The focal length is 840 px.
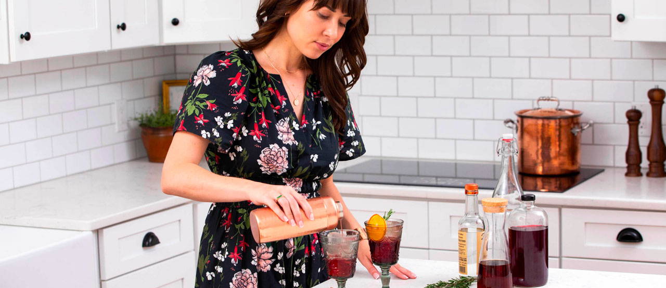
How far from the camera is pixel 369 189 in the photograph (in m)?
3.43

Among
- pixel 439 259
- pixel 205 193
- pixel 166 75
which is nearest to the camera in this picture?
pixel 205 193

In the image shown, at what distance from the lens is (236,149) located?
2.09m

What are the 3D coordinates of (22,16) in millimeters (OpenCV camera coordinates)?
(-1068, -439, 2893)

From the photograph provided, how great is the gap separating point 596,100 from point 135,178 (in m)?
2.02

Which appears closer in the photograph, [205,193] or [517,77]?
[205,193]

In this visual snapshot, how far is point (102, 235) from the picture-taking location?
2.86 m

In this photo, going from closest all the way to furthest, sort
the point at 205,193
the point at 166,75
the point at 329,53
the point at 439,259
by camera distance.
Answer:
1. the point at 205,193
2. the point at 329,53
3. the point at 439,259
4. the point at 166,75

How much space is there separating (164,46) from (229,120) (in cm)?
238

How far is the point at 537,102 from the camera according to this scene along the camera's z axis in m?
3.61

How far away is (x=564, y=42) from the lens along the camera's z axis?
3.70 m

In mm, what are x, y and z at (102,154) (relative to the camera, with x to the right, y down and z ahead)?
(-1057, 48, 3854)

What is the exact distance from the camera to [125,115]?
157 inches

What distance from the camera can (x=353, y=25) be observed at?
2141 millimetres

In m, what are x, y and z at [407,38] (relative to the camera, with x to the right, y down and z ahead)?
(0.35, -0.49, 3.94)

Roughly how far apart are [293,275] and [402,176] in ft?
4.70

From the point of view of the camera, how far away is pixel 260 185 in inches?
70.1

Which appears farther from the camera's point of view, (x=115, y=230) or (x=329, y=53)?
(x=115, y=230)

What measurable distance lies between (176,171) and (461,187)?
66.2 inches

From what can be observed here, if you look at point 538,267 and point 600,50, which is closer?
point 538,267

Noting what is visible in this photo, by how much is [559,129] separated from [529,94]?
0.37m

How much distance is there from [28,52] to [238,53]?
45.0 inches

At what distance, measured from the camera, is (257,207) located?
2.21 meters
